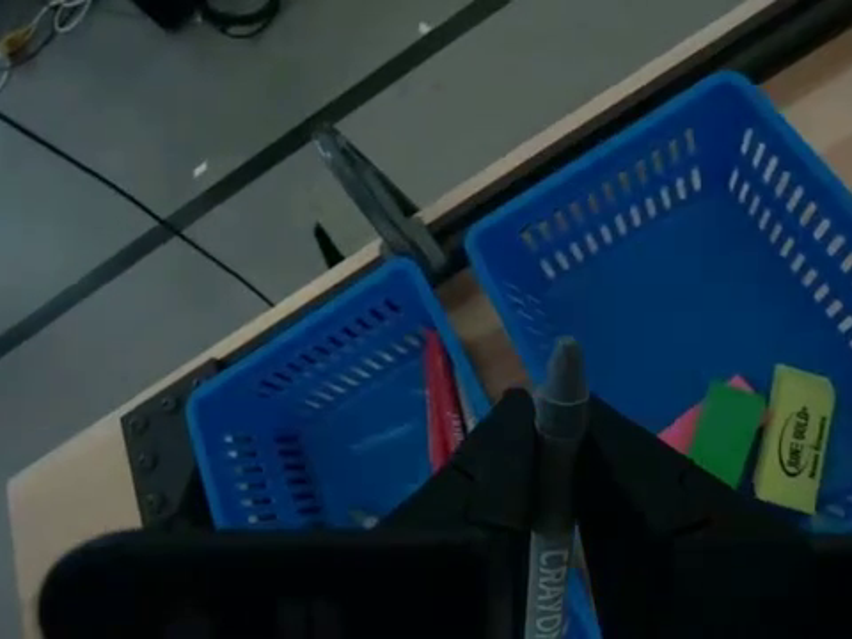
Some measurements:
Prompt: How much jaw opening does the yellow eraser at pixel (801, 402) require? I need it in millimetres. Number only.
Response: 21

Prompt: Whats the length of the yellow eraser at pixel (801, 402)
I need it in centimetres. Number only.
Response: 4.7

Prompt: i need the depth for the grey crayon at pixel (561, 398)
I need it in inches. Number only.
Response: 3.5

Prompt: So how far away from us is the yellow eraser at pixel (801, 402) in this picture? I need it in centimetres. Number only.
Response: 20.2

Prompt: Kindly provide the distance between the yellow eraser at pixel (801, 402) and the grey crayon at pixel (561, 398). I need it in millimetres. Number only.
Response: 148

